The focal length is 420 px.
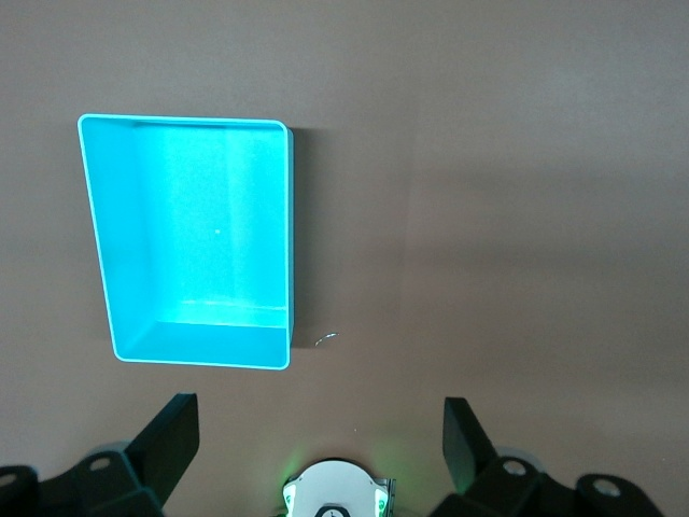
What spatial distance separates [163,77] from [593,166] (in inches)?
23.44

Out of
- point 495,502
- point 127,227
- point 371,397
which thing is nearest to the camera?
point 495,502

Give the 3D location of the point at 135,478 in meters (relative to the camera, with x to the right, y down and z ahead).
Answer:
(-0.054, 0.055, 0.106)

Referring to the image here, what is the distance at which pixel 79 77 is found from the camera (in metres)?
0.55

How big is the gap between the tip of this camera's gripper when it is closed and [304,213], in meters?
0.46

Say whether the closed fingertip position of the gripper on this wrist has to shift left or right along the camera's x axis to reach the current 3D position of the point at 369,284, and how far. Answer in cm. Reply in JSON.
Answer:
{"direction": "right", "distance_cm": 4.4}

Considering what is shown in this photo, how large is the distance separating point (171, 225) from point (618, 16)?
0.65m

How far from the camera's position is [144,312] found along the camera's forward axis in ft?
2.01

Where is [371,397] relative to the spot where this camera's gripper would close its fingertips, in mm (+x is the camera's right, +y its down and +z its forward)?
(51, 163, 533)

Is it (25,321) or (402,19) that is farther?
(25,321)

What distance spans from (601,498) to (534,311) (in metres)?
0.59

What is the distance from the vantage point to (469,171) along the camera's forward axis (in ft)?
1.90

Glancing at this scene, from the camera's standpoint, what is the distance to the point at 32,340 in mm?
678

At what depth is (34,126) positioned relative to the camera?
57.1cm

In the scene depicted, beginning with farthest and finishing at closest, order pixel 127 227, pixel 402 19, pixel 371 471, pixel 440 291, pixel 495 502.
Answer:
pixel 371 471 → pixel 440 291 → pixel 127 227 → pixel 402 19 → pixel 495 502

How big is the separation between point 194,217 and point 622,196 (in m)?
0.61

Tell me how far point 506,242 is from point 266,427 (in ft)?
1.64

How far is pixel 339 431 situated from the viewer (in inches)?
28.33

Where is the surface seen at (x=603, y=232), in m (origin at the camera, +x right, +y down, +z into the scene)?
(0.370, -0.045, 0.599)

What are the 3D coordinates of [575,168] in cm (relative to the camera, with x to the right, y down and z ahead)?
(31.4, -13.1, 57.2)

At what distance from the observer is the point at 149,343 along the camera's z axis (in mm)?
591

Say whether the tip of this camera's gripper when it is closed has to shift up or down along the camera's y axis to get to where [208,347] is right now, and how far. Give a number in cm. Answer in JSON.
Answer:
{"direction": "down", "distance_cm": 5.7}

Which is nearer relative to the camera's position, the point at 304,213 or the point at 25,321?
the point at 304,213

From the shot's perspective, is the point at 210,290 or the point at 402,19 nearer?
the point at 402,19

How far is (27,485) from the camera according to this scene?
9.8 centimetres

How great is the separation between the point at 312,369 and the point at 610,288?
0.48 metres

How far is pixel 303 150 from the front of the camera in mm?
574
